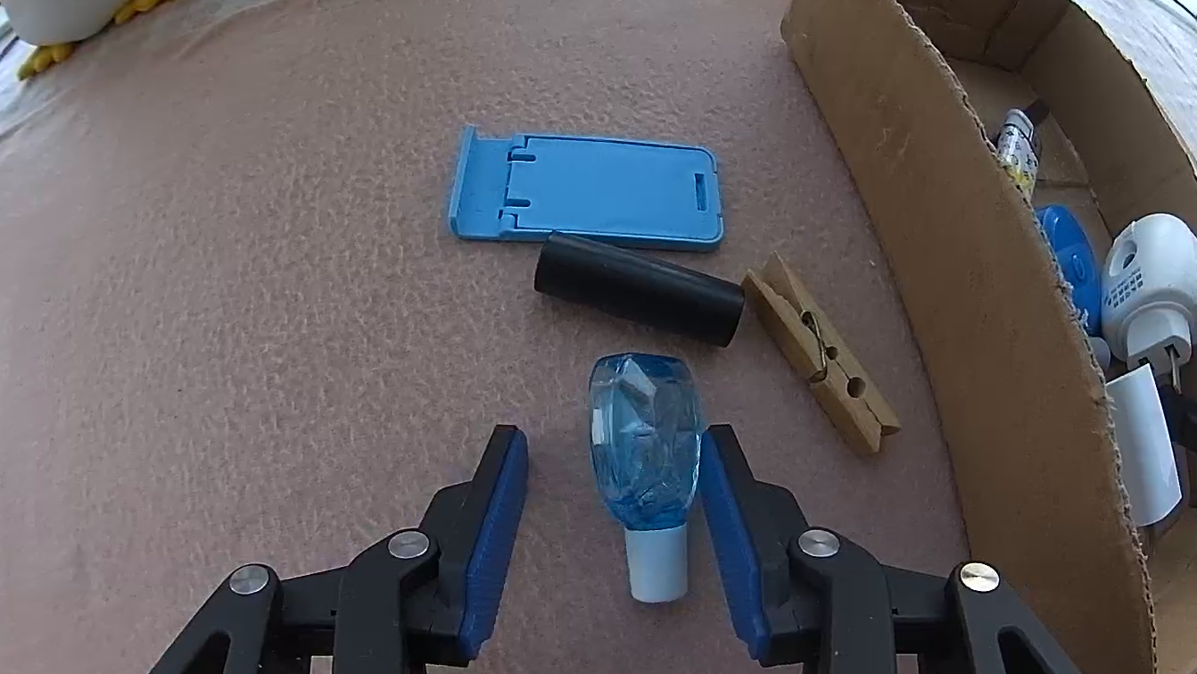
Input: Looking at the picture, would you say the black cylinder at (622, 282) is left or right of the cardboard box at (909, 29)?
A: left
B: right
Output: A
Input: The cardboard box at (909, 29) doesn't move. Which way, right or left, does the blue bottle at (647, 423) need to travel in the image to reach it?
A: left
B: right
Output: B
Input: How far should the blue bottle at (647, 423) move left/right, up/down and forward/back, in the camera's frame, to reach where the wooden clothespin at (795, 322) is?
A: 4.0 centimeters left, 1.9 centimeters up and 2.5 centimeters forward
B: 4.0 centimeters right, 1.9 centimeters up and 2.5 centimeters forward
Output: B
Input: Which direction in the image, down or up, should the cardboard box at (909, 29) be moved toward the blue bottle at (647, 423)?
A: down
B: up
Output: A
